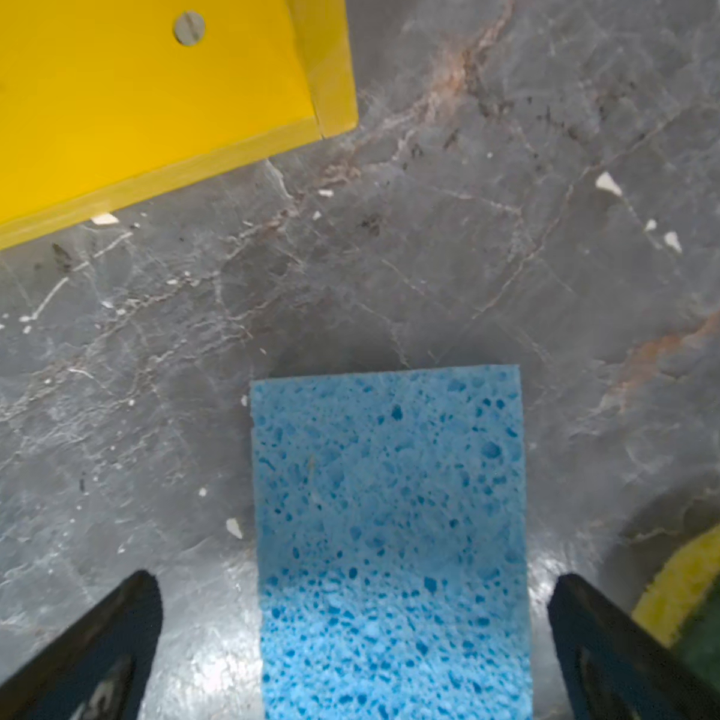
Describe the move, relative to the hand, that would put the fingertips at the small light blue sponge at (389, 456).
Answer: right 0.010 m, up 0.016 m and forward 0.026 m
